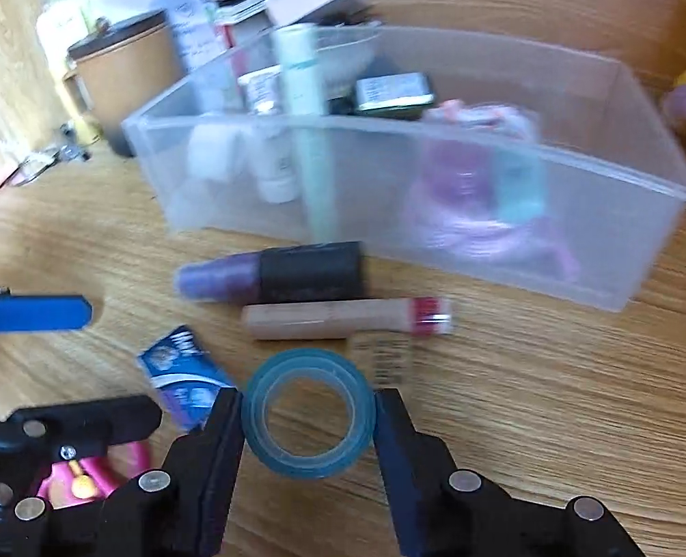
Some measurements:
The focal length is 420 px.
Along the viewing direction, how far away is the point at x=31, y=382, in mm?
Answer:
About 171 mm
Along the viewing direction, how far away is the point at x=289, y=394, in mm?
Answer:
About 159 mm
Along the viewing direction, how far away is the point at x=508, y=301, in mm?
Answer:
About 179 mm
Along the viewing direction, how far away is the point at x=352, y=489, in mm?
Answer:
About 130 mm
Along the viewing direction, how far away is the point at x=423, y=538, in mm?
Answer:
About 64 mm
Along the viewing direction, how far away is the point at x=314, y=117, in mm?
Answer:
About 155 mm
